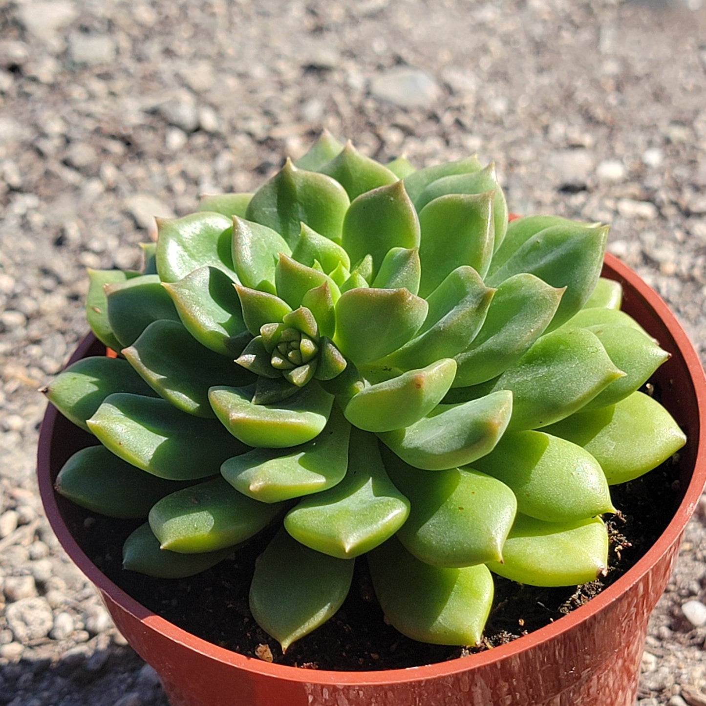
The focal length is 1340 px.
Between the echeveria rosette at column 365, row 396 and the gray rock at column 406, row 88, the distance is 24.4cm.
From the camera's viewpoint, the closer of the center rosette bud and the gray rock at column 406, row 88 is the center rosette bud.
Of the surface at column 566, row 62 and the echeveria rosette, the camera is closer to the echeveria rosette.
The straight-line distance between the center rosette bud at column 291, row 356 and the green succulent leaf at column 162, row 438 is 2.2cm.
The camera sees the green succulent leaf at column 162, row 438 at a depth of 19.5cm.
Going straight from the surface at column 233, row 515 to the surface at column 566, row 62 covers 28.1cm.
The surface at column 643, row 438 lies at a distance from the surface at column 337, row 345 of about 4.8cm.
